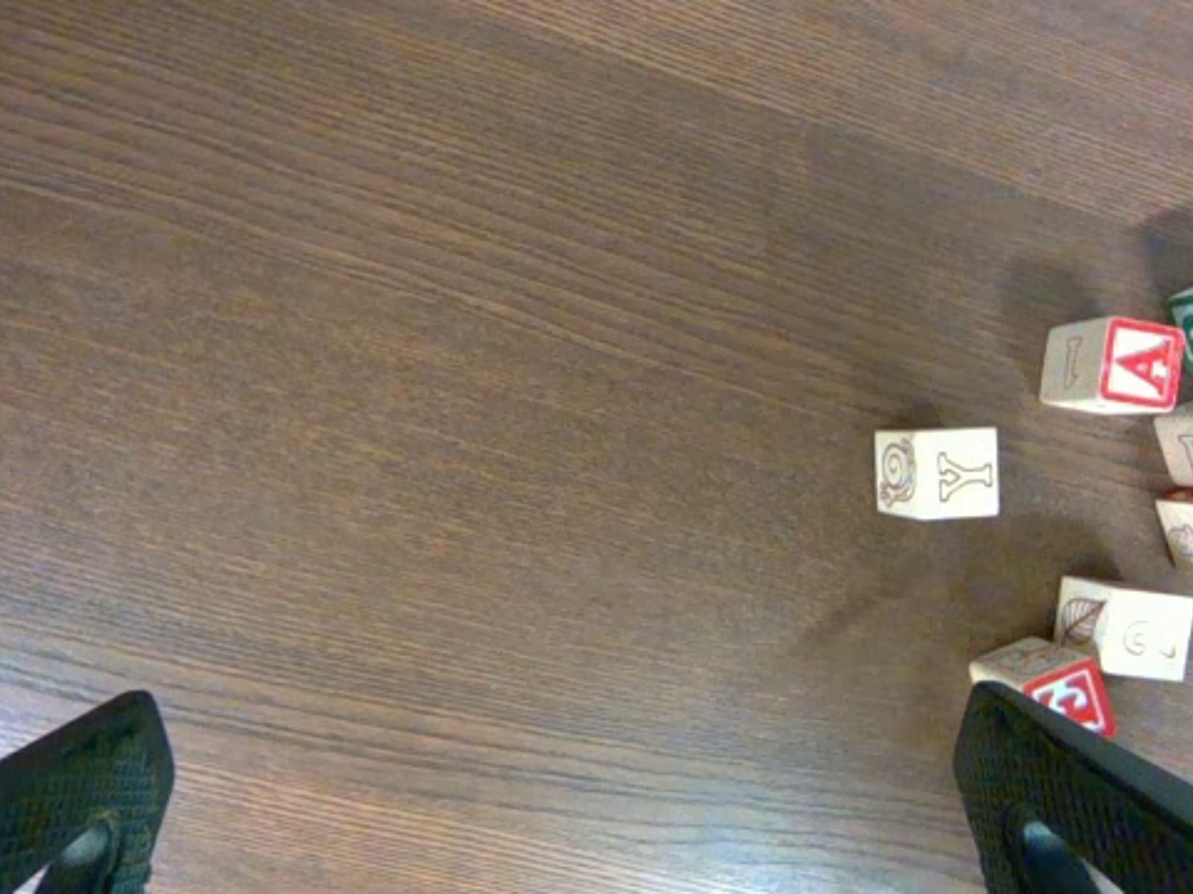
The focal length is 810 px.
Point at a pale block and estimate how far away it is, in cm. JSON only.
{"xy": [940, 483], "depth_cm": 27.3}
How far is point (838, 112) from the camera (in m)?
0.299
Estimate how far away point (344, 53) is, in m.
0.278
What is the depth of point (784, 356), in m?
0.298
